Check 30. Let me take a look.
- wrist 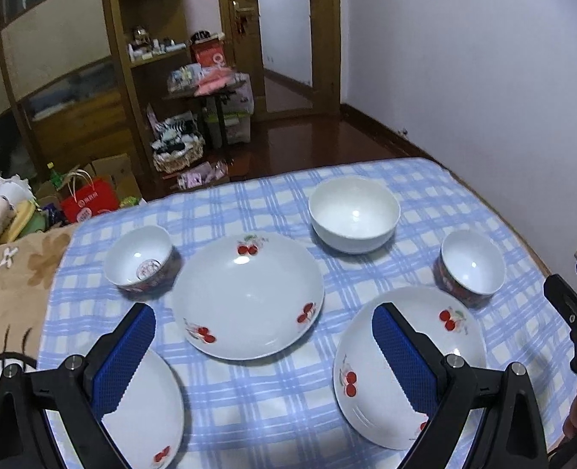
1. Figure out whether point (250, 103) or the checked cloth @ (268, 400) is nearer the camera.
checked cloth @ (268, 400)
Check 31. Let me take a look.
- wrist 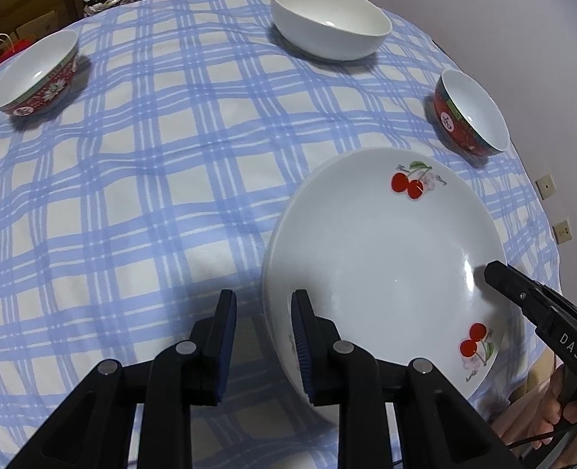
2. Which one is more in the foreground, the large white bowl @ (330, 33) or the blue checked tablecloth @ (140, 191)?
blue checked tablecloth
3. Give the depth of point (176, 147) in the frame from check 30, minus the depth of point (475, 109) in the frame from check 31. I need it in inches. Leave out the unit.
36.9
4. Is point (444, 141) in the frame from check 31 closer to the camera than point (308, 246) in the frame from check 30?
yes
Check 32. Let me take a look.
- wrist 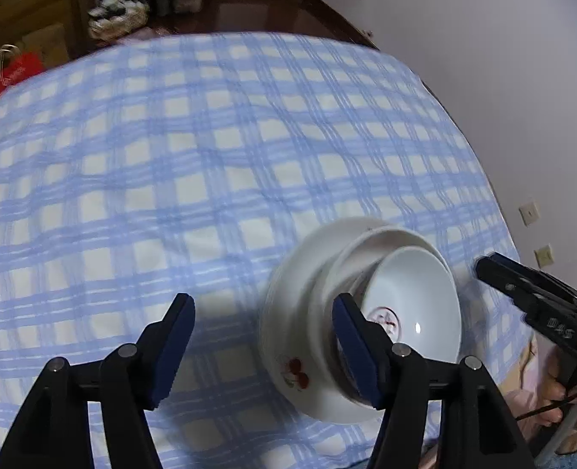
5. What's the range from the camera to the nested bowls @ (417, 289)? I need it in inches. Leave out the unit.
7.6
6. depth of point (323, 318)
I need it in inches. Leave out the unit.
6.0
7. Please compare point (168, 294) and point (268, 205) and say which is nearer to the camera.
point (168, 294)
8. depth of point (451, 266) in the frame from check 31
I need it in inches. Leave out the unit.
6.8
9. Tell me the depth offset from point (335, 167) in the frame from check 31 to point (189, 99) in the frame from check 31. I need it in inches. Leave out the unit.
1.3
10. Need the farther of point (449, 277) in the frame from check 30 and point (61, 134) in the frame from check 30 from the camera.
point (61, 134) in the frame from check 30
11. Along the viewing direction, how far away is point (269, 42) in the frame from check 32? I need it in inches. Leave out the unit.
13.5
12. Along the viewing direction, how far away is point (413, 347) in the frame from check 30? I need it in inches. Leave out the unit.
3.1
